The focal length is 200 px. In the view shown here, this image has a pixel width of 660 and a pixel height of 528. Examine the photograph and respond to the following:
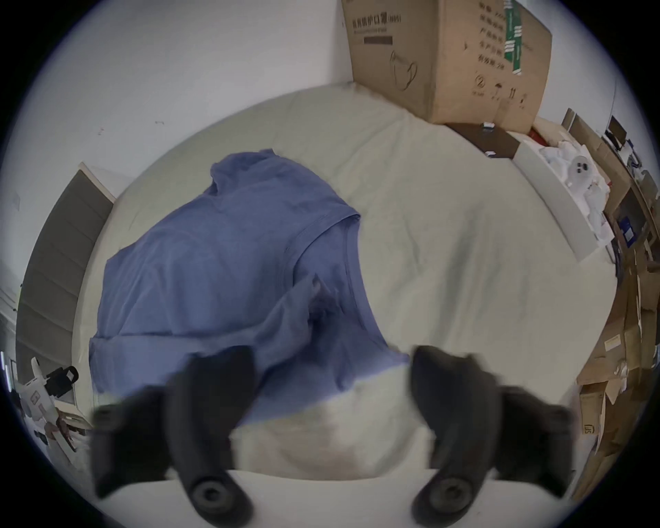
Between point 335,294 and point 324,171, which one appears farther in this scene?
point 324,171

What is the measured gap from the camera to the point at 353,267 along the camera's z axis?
22.0cm

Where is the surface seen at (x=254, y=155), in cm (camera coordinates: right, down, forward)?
(-14.9, -21.4, 33.0)

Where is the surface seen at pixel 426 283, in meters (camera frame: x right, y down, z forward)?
(0.107, 0.021, 0.198)

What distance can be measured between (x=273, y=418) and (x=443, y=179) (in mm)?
402

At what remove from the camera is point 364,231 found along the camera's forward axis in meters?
0.240

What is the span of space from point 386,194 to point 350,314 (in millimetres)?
176

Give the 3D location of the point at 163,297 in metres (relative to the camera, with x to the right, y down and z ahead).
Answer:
(-0.273, 0.055, 0.243)

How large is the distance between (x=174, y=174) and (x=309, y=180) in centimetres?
51.2

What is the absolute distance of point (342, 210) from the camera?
248mm

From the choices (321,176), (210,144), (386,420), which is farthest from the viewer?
(210,144)

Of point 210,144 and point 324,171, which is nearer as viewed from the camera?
point 324,171

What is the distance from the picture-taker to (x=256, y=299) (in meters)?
0.219

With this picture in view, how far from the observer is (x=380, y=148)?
31.7 cm

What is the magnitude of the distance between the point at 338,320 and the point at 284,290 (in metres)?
0.072

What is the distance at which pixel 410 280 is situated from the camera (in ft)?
0.667

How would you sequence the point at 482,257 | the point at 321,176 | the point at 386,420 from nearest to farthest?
the point at 386,420 < the point at 482,257 < the point at 321,176

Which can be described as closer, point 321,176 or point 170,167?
point 321,176

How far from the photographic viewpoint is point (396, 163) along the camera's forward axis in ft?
0.958

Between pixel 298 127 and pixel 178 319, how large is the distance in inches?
18.86

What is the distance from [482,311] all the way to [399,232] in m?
0.139

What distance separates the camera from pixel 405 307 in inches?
7.52

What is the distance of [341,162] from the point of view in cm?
30.8
